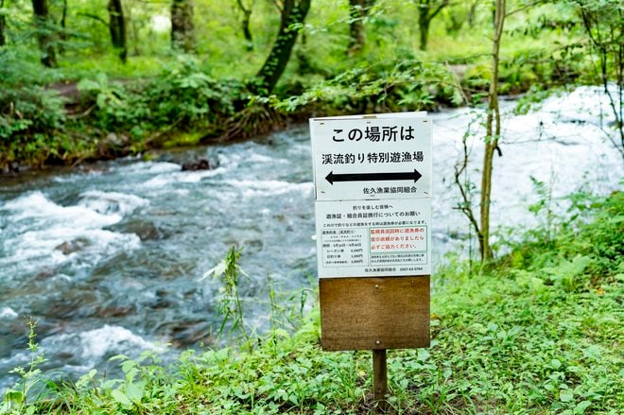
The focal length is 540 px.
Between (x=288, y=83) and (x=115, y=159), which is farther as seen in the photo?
(x=288, y=83)

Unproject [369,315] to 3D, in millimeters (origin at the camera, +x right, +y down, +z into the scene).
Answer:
(294, 553, 2768)

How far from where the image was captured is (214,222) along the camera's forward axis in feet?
28.7

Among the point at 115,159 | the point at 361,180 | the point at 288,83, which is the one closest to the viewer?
the point at 361,180

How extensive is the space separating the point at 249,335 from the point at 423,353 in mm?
2229

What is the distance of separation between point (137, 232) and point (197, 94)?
6.44 m

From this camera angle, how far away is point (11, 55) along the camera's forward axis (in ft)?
34.6

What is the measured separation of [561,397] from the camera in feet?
9.03

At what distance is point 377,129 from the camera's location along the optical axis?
2.62 meters

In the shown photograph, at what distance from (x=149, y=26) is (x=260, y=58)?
1054cm

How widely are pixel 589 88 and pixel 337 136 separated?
17.9ft

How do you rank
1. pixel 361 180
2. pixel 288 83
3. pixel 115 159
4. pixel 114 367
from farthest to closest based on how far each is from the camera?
pixel 288 83 → pixel 115 159 → pixel 114 367 → pixel 361 180

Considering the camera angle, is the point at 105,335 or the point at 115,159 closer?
the point at 105,335

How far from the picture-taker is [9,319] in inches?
224

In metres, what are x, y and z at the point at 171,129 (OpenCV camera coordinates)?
(-3.50, -1.96, 13.44)

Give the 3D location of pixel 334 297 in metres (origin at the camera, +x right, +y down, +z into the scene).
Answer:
(0.11, 0.46, 2.76)

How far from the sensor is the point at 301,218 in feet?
28.9

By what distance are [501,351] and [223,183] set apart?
26.7 feet

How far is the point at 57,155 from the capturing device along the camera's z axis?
11.7 m

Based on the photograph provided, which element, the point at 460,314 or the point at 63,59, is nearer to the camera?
the point at 460,314

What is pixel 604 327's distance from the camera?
349 centimetres

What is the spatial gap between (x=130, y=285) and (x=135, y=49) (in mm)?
16874

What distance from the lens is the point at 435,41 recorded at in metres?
26.0
